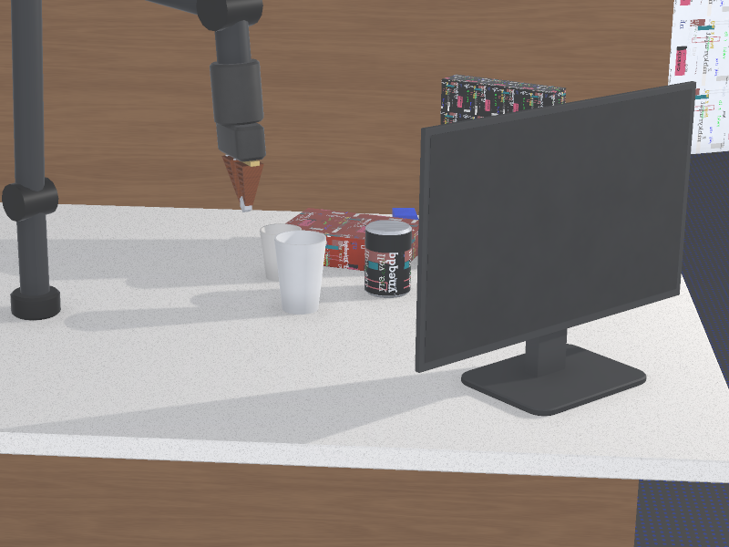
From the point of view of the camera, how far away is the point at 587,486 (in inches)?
128.00

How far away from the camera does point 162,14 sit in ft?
9.87

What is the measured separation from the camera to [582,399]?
209.4 centimetres

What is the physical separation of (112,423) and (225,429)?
14.6 centimetres

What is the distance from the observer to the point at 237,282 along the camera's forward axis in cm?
257.4

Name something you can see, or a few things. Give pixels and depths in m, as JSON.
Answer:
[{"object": "monitor", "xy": [549, 238], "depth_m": 2.094}, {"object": "cup", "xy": [300, 269], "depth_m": 2.397}]

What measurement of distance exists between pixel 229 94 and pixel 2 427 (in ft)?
1.67

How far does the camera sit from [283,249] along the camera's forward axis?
7.849 ft

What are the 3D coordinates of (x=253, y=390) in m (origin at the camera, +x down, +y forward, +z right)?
(0.158, 2.131, -0.149)

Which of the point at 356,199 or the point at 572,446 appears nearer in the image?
the point at 572,446

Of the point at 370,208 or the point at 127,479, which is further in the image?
the point at 127,479

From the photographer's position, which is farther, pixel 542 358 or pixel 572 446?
pixel 542 358

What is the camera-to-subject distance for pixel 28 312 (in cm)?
237.7

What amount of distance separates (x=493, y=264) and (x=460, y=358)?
12.8cm

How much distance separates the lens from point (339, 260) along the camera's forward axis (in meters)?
2.65

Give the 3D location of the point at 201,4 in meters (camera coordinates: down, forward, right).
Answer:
(-0.336, 1.970, -0.203)

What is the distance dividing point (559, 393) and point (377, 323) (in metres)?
0.38

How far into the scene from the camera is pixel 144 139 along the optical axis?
3.09 m
